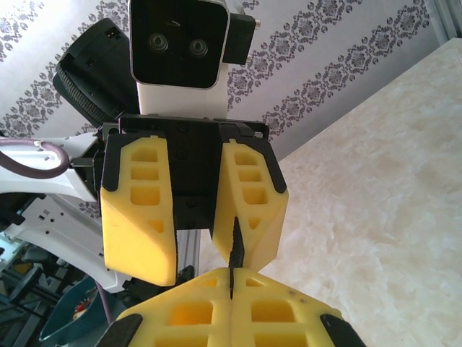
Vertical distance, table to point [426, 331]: 0.000 m
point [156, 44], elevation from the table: 0.360 m
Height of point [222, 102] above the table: 0.315 m
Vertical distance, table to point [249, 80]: 0.194 m
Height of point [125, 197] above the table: 0.330 m
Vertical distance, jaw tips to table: 0.291 m
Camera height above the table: 0.352 m
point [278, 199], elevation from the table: 0.283 m
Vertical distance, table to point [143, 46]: 0.363 m
